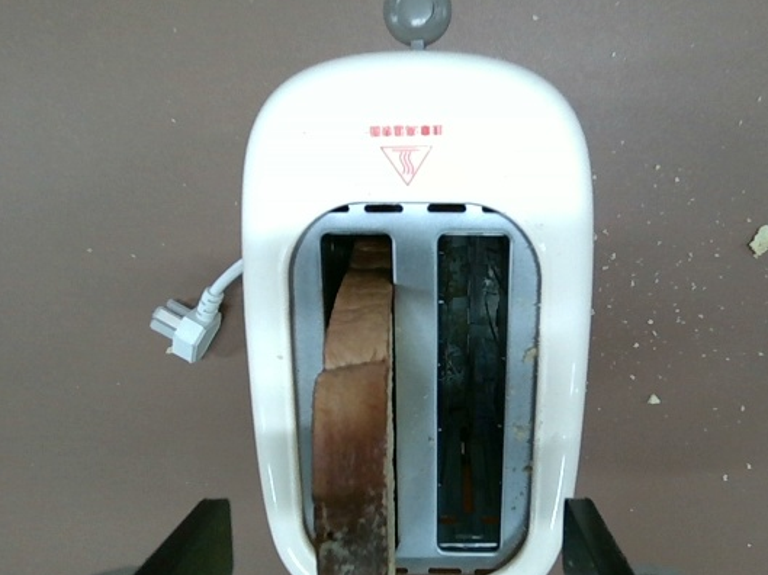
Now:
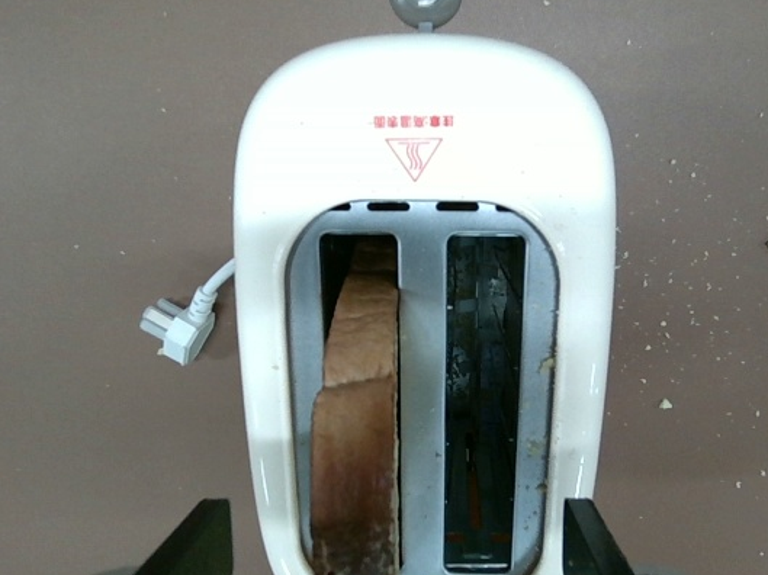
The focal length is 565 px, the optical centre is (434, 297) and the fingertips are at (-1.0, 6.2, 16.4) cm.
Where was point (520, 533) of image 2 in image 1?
[508, 513]
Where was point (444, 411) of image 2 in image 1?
[437, 398]
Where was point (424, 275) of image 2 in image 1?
[417, 271]
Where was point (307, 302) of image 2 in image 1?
[309, 297]
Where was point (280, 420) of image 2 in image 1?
[285, 410]
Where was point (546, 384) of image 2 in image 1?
[530, 372]
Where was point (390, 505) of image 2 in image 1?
[383, 472]
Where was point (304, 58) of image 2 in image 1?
[307, 73]
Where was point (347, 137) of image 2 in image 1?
[345, 145]
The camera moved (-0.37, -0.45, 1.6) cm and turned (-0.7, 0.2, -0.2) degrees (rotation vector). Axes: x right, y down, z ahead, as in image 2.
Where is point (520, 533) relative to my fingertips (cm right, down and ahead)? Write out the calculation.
Same point in image 1: (508, 513)
Lens distortion: small
Without the rotation = (508, 513) rotated by (0.7, -0.2, 0.2) degrees = (505, 505)
Parallax in y = 505 - 533 = -28 px
Pixels from centre = 505 - 297 = 208 px
Depth = (focal length · move down - pixels from centre · move ahead) / parallax = (565 · (-0.45) - 208 · 1.6) / (-28) = (-254.25 - 332.8) / (-28) = -587.05 / (-28) = 21.0 cm
Right of the camera = (x - centre x) · depth / focal length = (520 - 434) · 21.0 / 565 = 3.2 cm
Down from the camera = (y - centre y) · depth / focal length = (533 - 297) · 21.0 / 565 = 8.8 cm
Offset = (right, down, depth) - fingertips = (3.2, 8.8, 21.0) - (-1.0, 6.2, 16.4) = (4.2, 2.6, 4.6) cm
Between the fingers? no
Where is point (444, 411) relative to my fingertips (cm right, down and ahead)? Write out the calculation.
Same point in image 1: (437, 398)
Lens distortion: small
Without the rotation = (437, 398) rotated by (0.7, -0.2, 0.2) degrees = (435, 391)
Parallax in y = 391 - 411 = -20 px
Pixels from centre = 391 - 297 = 94 px
Depth = (focal length · move down - pixels from centre · move ahead) / parallax = (565 · (-0.45) - 94 · 1.6) / (-20) = (-254.25 - 150.4) / (-20) = -404.65 / (-20) = 20.2 cm
Right of the camera = (x - centre x) · depth / focal length = (444 - 434) · 20.2 / 565 = 0.4 cm
Down from the camera = (y - centre y) · depth / focal length = (411 - 297) · 20.2 / 565 = 4.1 cm
Offset = (right, down, depth) - fingertips = (0.4, 4.1, 20.2) - (-1.0, 6.2, 16.4) = (1.4, -2.1, 3.8) cm
Between the fingers? no
